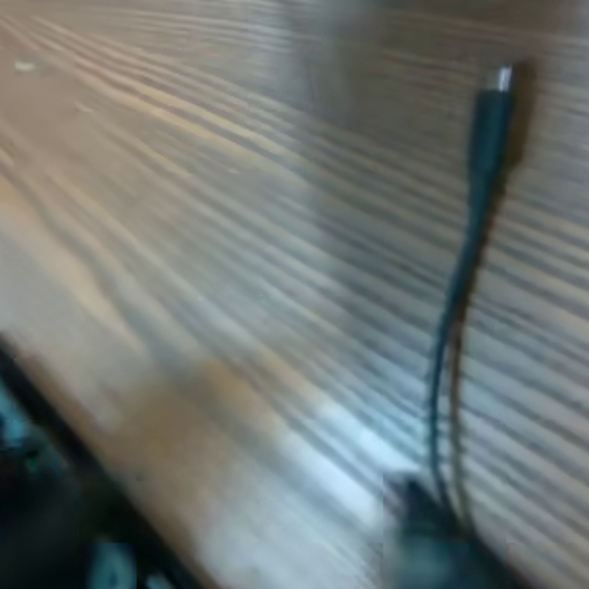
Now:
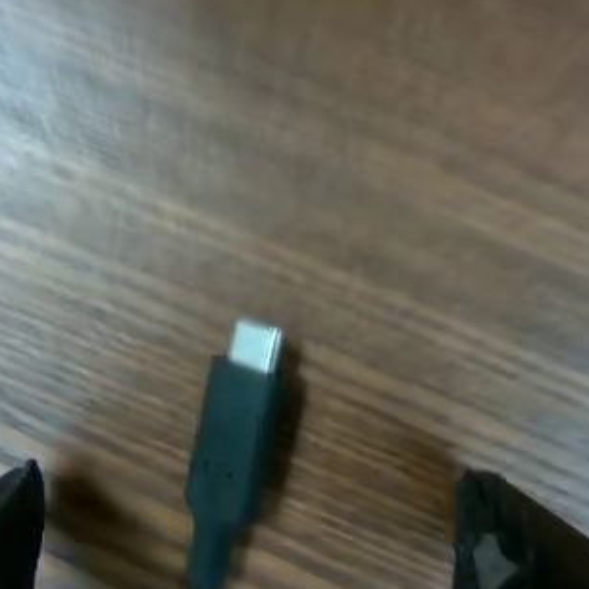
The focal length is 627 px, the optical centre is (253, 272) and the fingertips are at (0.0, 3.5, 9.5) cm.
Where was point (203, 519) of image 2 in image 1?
[470, 171]
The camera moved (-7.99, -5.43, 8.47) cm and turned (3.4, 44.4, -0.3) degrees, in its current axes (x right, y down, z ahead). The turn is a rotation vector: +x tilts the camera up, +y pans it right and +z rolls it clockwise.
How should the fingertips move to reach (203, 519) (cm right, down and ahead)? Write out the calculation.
Same point in image 1: (470, 171)
Lens distortion: small
Corrected for the turn = (470, 171) rotated by (-3.4, -44.4, 0.3) degrees = (-43, 207)
Disparity in y = 207 − 519 = -312 px
Pixels from centre = 207 − 272 = -65 px
Depth = (focal length × move down − pixels from centre × move ahead) / disparity = (627 × (-5.43) − (-65) × 8.47) / (-312) = (-3404.61 − (-550.55)) / (-312) = -2854.06 / (-312) = 9.1 cm
Right of the camera = (x − centre x) × depth / focal length = (203 − 253) × 9.1 / 627 = -0.7 cm
Down from the camera = (y − centre y) × depth / focal length = (519 − 272) × 9.1 / 627 = 3.6 cm
Offset = (right, down, depth) − fingertips = (-0.7, 3.6, 9.1) − (0.0, 3.5, 9.5) = (-0.7, 0.1, -0.4) cm
Between the fingers? yes
